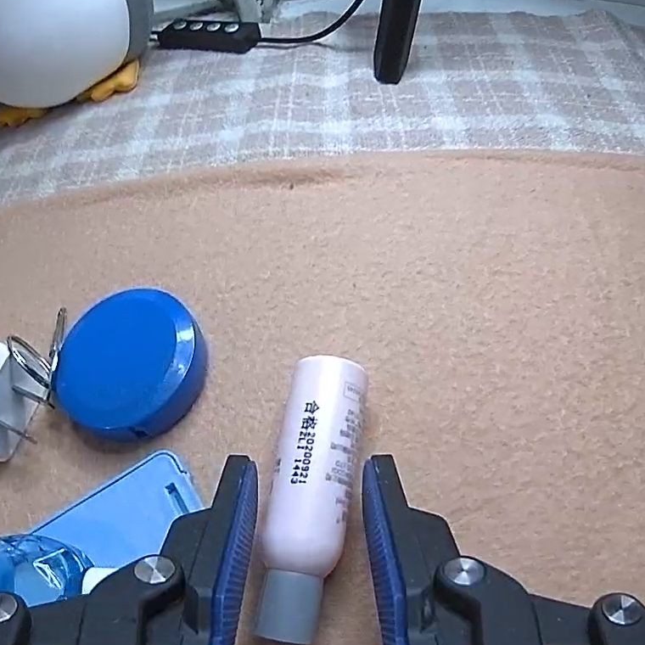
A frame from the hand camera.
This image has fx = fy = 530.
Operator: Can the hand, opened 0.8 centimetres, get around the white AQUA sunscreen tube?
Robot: nope
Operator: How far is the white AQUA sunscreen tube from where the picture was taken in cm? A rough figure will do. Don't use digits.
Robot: eleven centimetres
